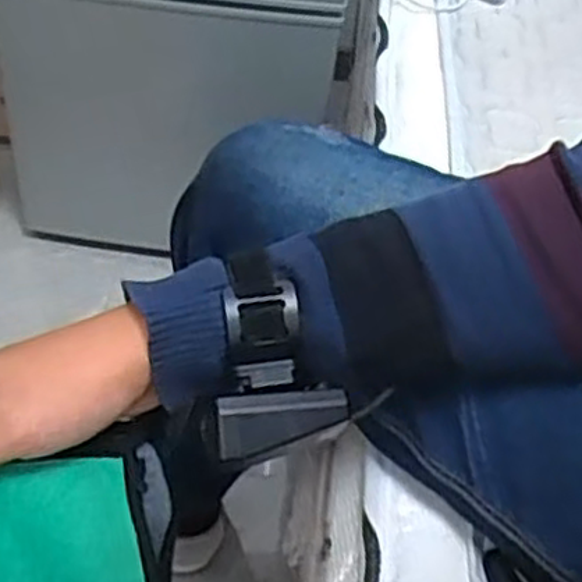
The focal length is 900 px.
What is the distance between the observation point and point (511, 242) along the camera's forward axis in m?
0.455

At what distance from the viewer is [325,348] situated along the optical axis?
450 millimetres

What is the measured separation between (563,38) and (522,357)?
505 millimetres

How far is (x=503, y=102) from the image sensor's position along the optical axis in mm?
788

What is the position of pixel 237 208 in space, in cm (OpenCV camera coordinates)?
(-3.3, -5.2, 55.3)

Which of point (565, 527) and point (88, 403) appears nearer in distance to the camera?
point (88, 403)

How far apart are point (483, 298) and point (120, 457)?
20.2 cm

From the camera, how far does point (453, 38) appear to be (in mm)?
831

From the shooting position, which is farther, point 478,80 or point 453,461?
point 478,80

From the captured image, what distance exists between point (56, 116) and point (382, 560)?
0.846 meters

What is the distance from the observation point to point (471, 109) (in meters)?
0.775

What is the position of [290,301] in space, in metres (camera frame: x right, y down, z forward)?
(0.000, 0.004, 0.447)

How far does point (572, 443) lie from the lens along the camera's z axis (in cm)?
48.6

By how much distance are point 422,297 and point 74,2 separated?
661 mm

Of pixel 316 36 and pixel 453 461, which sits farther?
pixel 316 36

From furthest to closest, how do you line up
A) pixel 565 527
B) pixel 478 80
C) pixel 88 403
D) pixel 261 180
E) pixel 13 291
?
pixel 13 291 → pixel 478 80 → pixel 261 180 → pixel 565 527 → pixel 88 403

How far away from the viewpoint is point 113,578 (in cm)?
45.6

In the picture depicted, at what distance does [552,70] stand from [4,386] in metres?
0.602

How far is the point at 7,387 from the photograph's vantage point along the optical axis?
16.51 inches

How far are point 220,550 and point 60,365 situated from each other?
2.025 feet

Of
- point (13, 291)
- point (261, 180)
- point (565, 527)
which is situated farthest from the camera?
point (13, 291)

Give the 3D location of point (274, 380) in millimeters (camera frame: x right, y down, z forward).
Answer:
(-8, 43, 455)

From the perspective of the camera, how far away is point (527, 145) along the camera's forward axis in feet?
2.499
